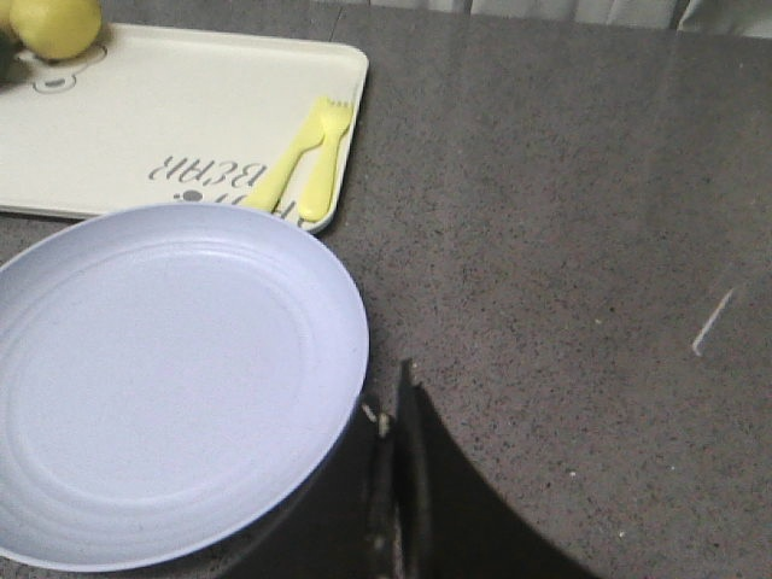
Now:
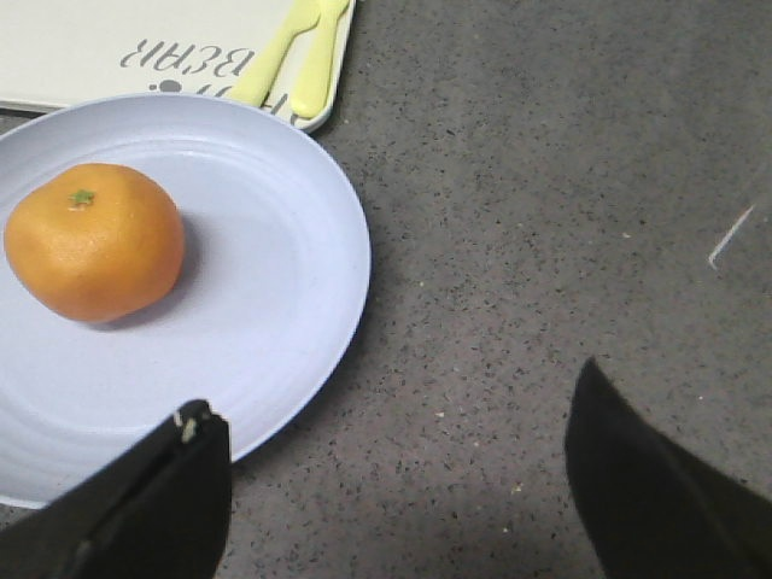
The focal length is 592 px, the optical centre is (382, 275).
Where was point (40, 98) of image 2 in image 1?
[79, 206]
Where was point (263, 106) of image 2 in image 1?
[274, 212]
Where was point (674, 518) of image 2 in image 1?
on the gripper
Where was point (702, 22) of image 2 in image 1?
[658, 137]
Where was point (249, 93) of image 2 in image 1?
[261, 201]
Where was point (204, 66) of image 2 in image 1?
[222, 179]
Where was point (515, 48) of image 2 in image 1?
[494, 161]
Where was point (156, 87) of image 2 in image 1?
[180, 196]
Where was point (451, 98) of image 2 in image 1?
[439, 203]
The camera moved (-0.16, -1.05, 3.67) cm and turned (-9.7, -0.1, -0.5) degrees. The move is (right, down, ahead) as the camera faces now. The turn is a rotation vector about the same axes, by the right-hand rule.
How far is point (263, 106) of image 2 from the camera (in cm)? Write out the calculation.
In image 1: (274, 212)
Lens distortion: small
Corrected for the turn = (274, 212) rotated by (9.7, 0.1, 0.5) degrees = (272, 107)
Disparity in x = 272 - 263 = 9 px, too small to triangulate
Depth by eye ~ 37.4 cm
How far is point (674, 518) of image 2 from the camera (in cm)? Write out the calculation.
In image 1: it moves with the camera, so can't triangulate
Depth by eye ~ 7.6 cm
